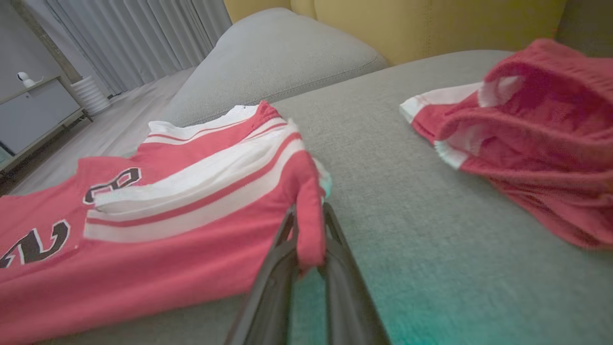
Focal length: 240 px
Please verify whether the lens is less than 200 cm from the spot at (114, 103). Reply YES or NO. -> NO
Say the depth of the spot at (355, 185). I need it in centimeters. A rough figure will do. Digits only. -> 15
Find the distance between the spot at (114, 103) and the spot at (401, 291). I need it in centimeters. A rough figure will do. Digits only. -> 379
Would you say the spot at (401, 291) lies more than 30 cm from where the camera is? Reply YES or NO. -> NO
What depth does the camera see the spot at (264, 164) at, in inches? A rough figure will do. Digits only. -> 6
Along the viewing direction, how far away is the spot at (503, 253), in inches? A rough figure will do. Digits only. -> 4
